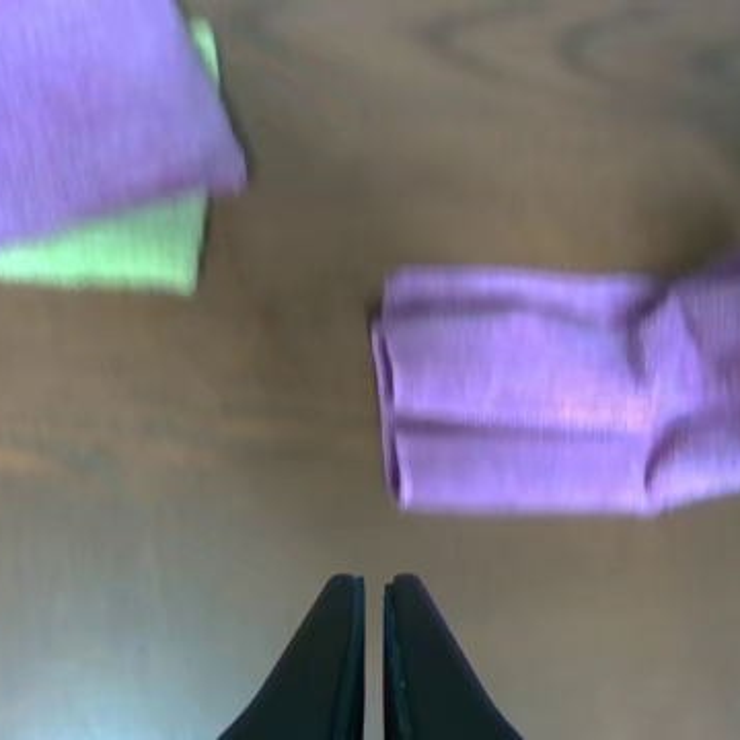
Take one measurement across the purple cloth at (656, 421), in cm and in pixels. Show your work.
Real size: about 13.3 cm
Endpoints: (634, 276), (669, 506)
Apparent size = sqrt((669 - 634)^2 + (506 - 276)^2) = 233 px
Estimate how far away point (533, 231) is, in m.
0.386
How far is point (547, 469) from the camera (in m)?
0.331
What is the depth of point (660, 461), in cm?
33.7
